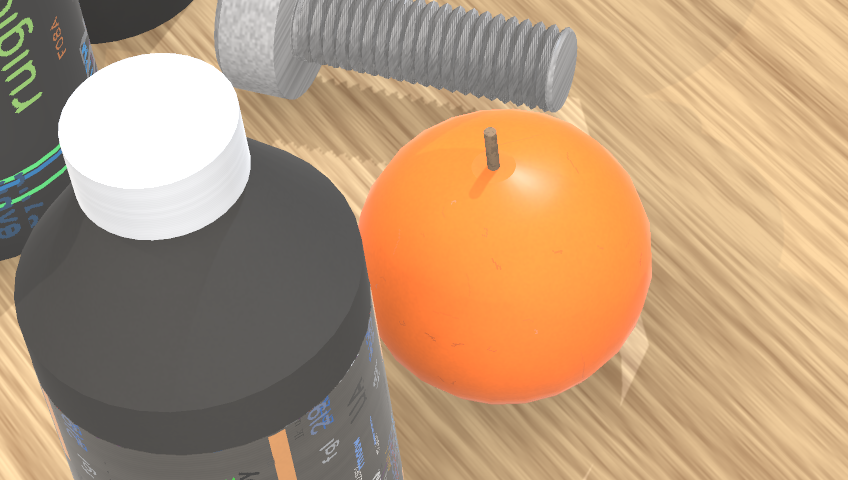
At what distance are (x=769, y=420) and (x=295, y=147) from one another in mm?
132

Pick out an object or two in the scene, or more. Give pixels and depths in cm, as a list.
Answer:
- bottle [200, 295]: 40.8 cm

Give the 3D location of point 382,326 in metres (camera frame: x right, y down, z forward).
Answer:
(-0.008, 0.017, 0.495)

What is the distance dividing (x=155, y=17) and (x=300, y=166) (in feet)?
0.56

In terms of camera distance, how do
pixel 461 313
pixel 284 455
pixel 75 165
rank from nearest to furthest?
pixel 75 165 → pixel 284 455 → pixel 461 313

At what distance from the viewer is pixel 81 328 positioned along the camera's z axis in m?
0.41

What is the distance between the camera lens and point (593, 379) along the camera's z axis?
0.52m

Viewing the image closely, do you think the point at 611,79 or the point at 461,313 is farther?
the point at 611,79

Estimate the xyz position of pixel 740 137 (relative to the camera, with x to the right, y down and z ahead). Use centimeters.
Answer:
(7.2, -2.3, 55.8)

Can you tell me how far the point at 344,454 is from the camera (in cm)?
44.4

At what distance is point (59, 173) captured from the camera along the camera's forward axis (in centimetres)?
54.0

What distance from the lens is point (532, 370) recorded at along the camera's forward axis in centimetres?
48.7

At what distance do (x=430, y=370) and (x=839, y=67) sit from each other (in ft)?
0.46

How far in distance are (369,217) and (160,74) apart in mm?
96

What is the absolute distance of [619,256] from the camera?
486 millimetres

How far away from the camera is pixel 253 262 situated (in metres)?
0.41

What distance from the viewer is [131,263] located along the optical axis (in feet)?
1.34
